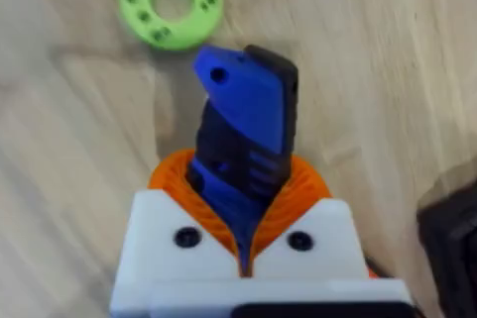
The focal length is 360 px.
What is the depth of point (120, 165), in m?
0.361
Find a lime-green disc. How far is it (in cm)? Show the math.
Location: (179, 35)
Opposite edges: (120, 10), (222, 10)
Size in the image = 222 - 120 = 102 px
Real size ≈ 8.7 cm
Depth = focal length * real size / size in the image = 360 * 8.7 / 102 = 30.7 cm
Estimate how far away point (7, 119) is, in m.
0.325
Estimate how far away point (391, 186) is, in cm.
44.4
